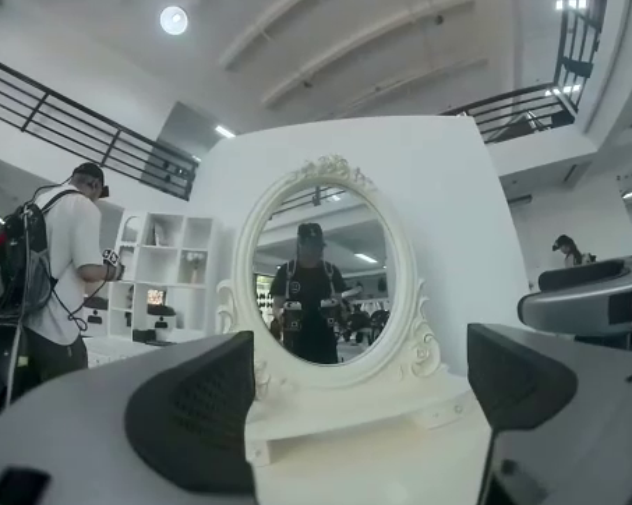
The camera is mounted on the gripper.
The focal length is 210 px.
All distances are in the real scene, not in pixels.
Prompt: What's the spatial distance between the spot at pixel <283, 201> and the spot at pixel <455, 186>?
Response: 0.70 m.

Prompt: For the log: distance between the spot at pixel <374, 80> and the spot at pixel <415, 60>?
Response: 0.90 m.

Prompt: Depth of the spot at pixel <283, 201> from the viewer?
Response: 0.65 m.

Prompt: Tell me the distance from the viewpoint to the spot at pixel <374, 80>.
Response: 3.30 m.

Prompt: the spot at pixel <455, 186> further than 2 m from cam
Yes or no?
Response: No.

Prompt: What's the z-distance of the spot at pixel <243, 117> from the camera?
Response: 3.85 m.

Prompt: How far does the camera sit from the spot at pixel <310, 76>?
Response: 3.30 m.

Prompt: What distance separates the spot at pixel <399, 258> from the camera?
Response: 0.63 m.

